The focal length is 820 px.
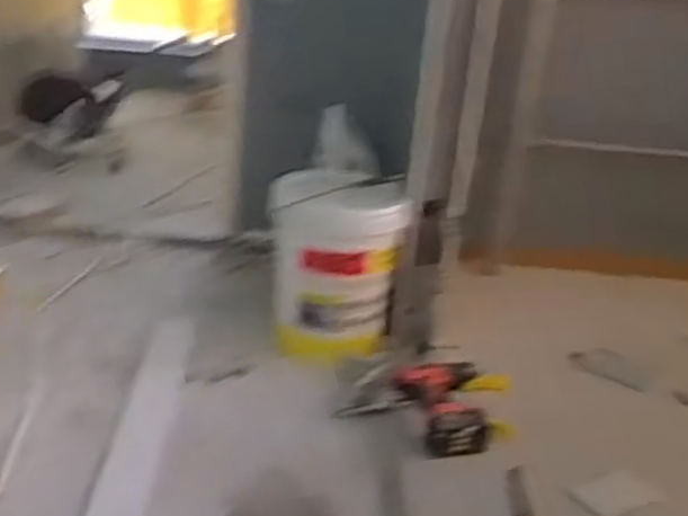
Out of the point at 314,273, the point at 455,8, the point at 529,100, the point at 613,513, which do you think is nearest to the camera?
the point at 613,513

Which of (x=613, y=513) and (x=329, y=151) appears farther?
(x=329, y=151)

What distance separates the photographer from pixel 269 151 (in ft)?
7.22

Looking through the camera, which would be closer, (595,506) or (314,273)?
(595,506)

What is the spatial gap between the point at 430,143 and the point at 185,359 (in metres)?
0.71

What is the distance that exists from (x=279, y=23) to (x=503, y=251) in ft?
2.72

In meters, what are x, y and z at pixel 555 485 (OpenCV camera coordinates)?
(0.374, 0.401, 1.447)

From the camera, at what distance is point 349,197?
69.07 inches

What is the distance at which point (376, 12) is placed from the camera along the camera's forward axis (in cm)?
188.4

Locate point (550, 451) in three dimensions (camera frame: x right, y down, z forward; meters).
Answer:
(0.377, 0.354, 1.504)

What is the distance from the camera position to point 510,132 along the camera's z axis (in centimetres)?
203.8

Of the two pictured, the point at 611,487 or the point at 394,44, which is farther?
the point at 394,44

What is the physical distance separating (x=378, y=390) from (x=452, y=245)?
393mm

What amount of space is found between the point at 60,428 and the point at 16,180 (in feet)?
4.75

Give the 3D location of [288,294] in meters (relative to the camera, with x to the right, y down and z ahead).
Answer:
(-0.124, 0.082, 1.831)

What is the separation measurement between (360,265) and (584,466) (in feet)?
2.04

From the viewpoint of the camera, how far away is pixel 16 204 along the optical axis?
275.5 cm

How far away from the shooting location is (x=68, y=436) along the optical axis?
152.4cm

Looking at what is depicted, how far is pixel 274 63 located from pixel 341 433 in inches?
37.99

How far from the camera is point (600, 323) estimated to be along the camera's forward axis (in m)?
2.14

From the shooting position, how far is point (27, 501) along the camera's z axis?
4.376 feet

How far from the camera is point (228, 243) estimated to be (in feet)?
7.83

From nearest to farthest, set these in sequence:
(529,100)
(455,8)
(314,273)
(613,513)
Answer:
(613,513) < (455,8) < (314,273) < (529,100)
